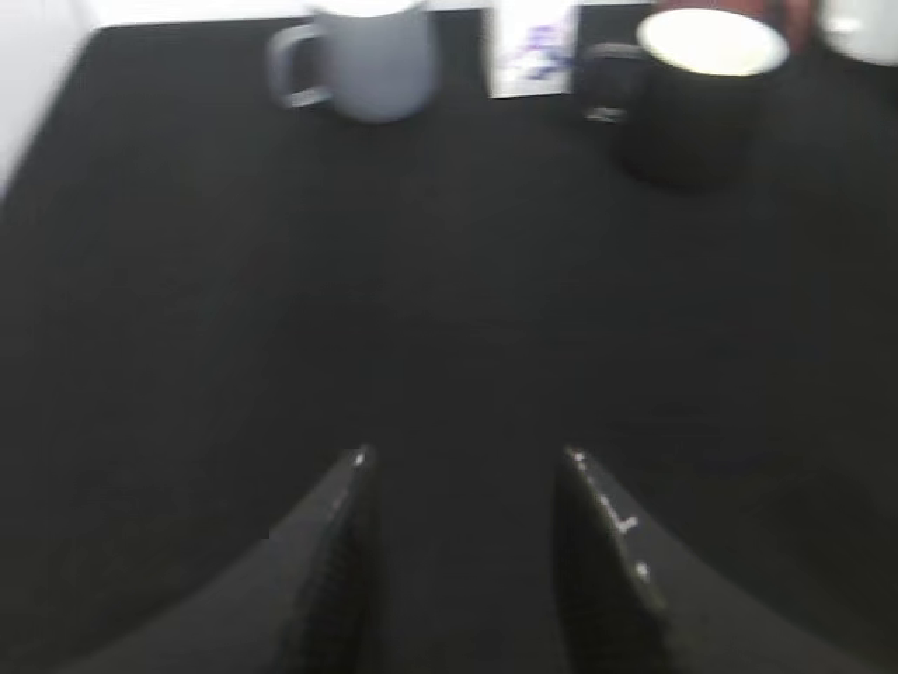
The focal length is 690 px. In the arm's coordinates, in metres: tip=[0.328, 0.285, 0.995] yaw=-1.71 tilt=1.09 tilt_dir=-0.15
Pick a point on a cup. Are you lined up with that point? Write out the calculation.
Cup: at (375, 56)
Spot straight below the gripper: below the picture
Error right in the picture ≈ -0.052 m
Error up in the picture ≈ 0.385 m
Picture right, in the arm's axes = (cos(yaw), sin(yaw)) = (cos(-1.71), sin(-1.71)) = (-0.139, -0.990)
Picture up, in the arm's axes = (-sin(yaw), cos(yaw)) = (0.990, -0.139)
Move = error right · picture right + error up · picture up = -0.052 · (-0.139, -0.990) + 0.385 · (0.990, -0.139) = (0.388, -0.002) m
Target = tip + move = (0.328, 0.285) + (0.388, -0.002) = (0.716, 0.283) m
Length of the move = √(0.388² + (-0.002)²) = 0.388 m
Lined up (within 0.02 m)? 0.388 ≥ 0.02, so no
